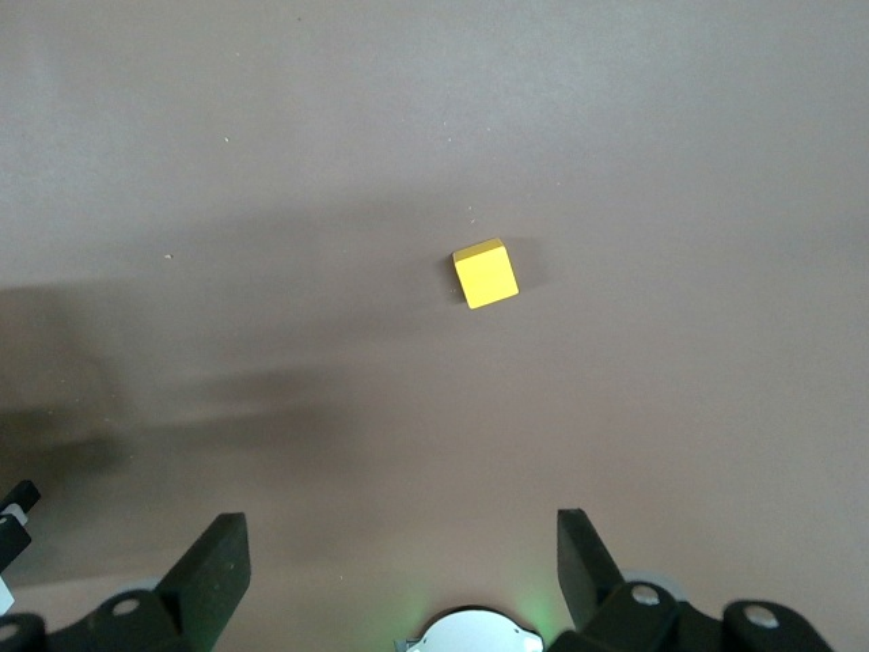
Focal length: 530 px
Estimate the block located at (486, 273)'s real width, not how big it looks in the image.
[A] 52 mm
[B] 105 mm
A

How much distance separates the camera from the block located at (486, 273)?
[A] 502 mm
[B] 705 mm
A

